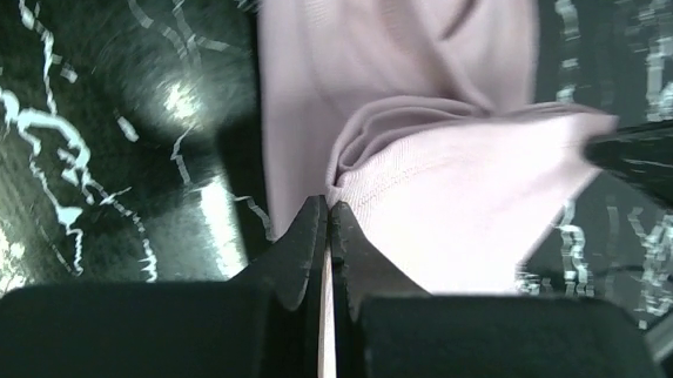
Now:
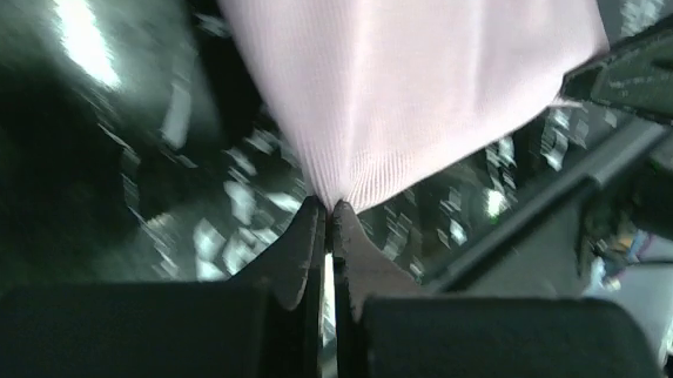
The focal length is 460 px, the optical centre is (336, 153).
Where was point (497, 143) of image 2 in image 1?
hidden
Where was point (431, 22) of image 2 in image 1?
hidden
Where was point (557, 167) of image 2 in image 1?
hidden
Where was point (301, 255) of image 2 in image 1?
on the gripper
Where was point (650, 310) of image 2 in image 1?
out of view
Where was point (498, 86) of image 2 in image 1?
hidden
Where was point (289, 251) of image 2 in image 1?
on the gripper
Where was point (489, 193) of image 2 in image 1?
out of view
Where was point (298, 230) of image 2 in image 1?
on the gripper
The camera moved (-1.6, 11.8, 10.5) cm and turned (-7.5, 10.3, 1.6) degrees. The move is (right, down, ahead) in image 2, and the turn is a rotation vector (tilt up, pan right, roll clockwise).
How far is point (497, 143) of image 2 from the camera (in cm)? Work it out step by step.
Same point in image 1: hidden, so can't triangulate
Depth ≈ 26.3 cm
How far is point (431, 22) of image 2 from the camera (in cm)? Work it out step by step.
Same point in image 1: hidden, so can't triangulate
Depth ≈ 17.7 cm
